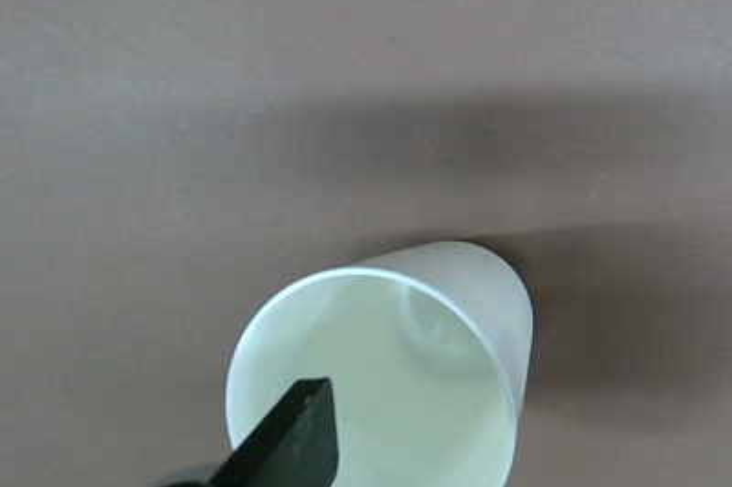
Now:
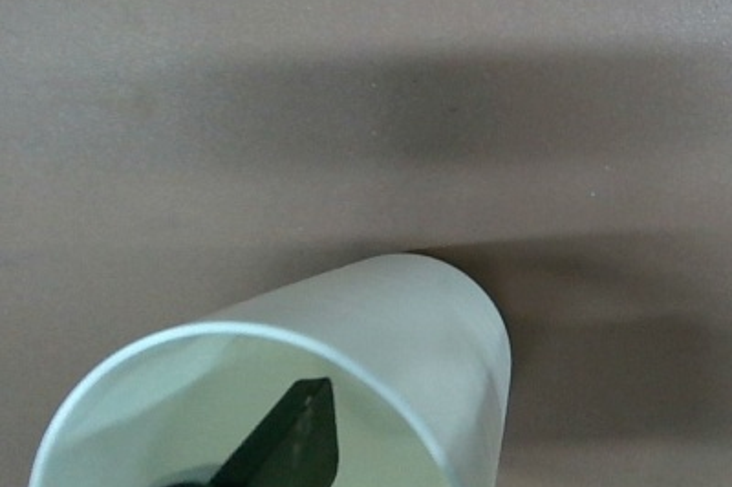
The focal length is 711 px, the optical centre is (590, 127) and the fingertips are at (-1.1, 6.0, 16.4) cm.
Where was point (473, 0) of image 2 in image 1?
[503, 53]
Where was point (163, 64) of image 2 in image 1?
[273, 101]
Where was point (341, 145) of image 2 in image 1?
[405, 161]
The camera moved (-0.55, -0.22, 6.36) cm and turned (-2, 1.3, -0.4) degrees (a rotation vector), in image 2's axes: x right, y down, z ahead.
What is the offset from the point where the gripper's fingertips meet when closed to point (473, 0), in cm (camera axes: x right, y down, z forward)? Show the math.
In image 1: (503, 53)
Lens distortion: small
Corrected for the turn = (503, 53) rotated by (2, -1.3, 0.4) degrees = (487, 27)
Shift in y = 27 − 0 = 27 px
Pixels from centre = 27 − 127 = -100 px
Depth = (focal length × move down − pixels from centre × move ahead) / shift = (711 × (-0.22) − (-100) × 6.36) / 27 = (-156.42 − (-636)) / 27 = 479.58 / 27 = 17.8 cm
Right of the camera = (x − centre x) × depth / focal length = (473 − 590) × 17.8 / 711 = -2.9 cm
Down from the camera = (y − centre y) × depth / focal length = (0 − 127) × 17.8 / 711 = -3.2 cm
Offset = (right, down, depth) − fingertips = (-2.9, -3.2, 17.8) − (-1.1, 6.0, 16.4) = (-1.8, -9.2, 1.4) cm
Between the fingers? no
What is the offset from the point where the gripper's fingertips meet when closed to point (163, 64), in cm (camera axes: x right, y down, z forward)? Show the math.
In image 1: (273, 101)
Lens distortion: small
Corrected for the turn = (273, 101) rotated by (2, -1.3, 0.4) degrees = (253, 73)
Shift in x = 253 − 163 = 90 px
Pixels from centre = 253 − 590 = -337 px
Depth = (focal length × move right − pixels from centre × move ahead) / shift = (711 × (-0.55) − (-337) × 6.36) / 90 = (-391.05 − (-2143.32)) / 90 = 1752.27 / 90 = 19.5 cm
Right of the camera ≈ -11.9 cm
Down from the camera ≈ -1.7 cm
Offset = (right, down, depth) − fingertips = (-11.9, -1.7, 19.5) − (-1.1, 6.0, 16.4) = (-10.8, -7.7, 3.1) cm
Between the fingers? no
